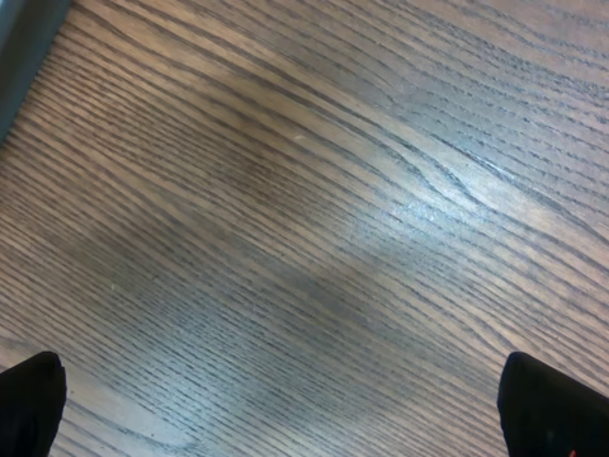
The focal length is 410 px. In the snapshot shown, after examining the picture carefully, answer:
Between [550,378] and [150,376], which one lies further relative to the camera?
[150,376]

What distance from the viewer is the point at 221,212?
0.558ft

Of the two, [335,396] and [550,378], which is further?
[335,396]

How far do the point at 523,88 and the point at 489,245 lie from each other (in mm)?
62

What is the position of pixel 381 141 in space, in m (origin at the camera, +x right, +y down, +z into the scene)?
(0.030, -0.034, 0.165)

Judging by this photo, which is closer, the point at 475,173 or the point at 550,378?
the point at 550,378

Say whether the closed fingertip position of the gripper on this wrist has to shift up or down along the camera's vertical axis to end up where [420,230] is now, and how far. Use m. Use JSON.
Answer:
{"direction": "up", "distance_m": 0.033}

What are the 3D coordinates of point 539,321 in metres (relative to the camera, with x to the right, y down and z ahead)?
(0.094, 0.038, 0.171)

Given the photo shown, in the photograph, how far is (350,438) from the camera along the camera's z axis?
0.179m

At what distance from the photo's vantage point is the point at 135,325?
0.578 feet

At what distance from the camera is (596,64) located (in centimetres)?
16.1

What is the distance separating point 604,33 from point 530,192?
63mm

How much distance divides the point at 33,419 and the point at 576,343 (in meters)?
0.189

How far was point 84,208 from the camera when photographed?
0.562 ft

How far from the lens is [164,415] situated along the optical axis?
180 mm

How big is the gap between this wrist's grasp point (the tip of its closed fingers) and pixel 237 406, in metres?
0.097

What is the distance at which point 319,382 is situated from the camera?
17.7cm

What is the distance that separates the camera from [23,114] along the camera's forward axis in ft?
0.550

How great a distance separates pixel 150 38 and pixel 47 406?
5.52 inches

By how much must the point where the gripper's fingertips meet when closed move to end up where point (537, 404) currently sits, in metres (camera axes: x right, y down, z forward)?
(0.050, -0.002, -0.017)

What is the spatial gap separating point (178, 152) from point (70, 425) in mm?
136

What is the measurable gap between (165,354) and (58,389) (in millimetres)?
89

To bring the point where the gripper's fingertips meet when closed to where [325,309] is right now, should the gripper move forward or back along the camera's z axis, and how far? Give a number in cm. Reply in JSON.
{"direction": "forward", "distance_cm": 7.8}

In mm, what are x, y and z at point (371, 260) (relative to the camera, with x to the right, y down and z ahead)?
(27, 13, 170)

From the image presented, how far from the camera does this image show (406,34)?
0.161 m
